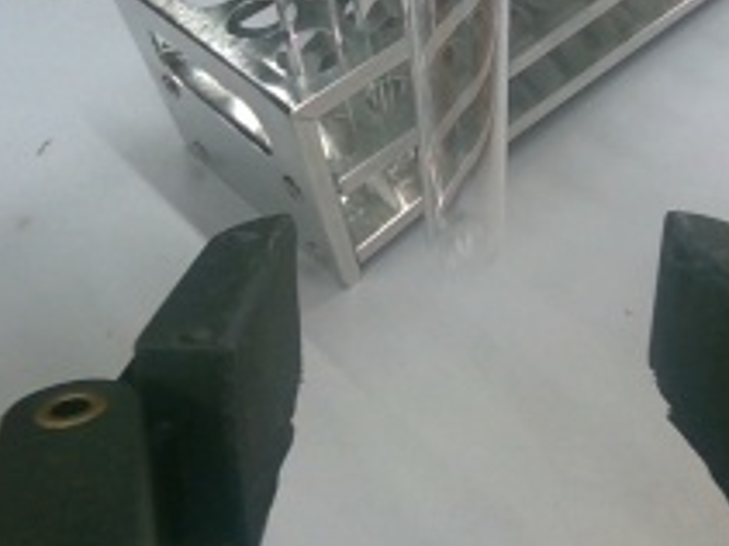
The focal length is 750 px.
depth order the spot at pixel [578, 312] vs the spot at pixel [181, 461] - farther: The spot at pixel [578, 312].
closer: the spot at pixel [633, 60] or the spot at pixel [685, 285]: The spot at pixel [685, 285].
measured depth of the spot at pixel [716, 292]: 8.4cm.
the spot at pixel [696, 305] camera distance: 8.9cm.
